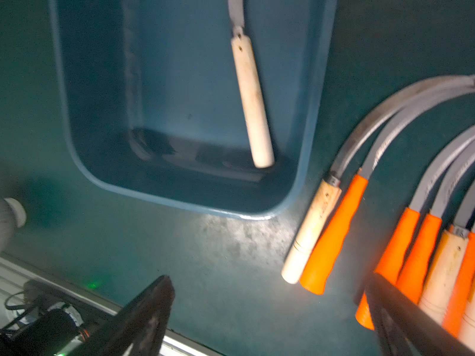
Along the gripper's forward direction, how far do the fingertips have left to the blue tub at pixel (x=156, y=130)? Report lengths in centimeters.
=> ~19.4 centimeters
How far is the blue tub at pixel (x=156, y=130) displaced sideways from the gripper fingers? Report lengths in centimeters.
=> 13.9 centimeters to the left
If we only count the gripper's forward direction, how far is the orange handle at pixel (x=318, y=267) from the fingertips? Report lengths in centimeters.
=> ~10.6 centimeters
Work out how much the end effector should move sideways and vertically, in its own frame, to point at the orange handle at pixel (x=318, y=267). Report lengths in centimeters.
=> 6.7 centimeters to the right, then 11.0 centimeters down
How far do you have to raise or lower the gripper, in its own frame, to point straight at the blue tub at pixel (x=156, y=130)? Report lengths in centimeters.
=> 2.2 centimeters up
